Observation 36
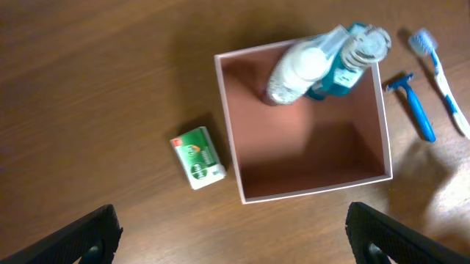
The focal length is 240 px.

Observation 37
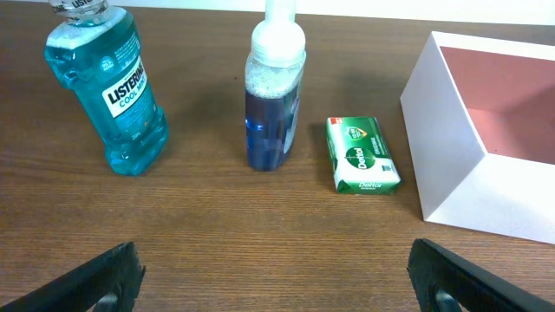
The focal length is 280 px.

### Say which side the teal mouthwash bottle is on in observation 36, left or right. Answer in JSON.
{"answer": "right"}

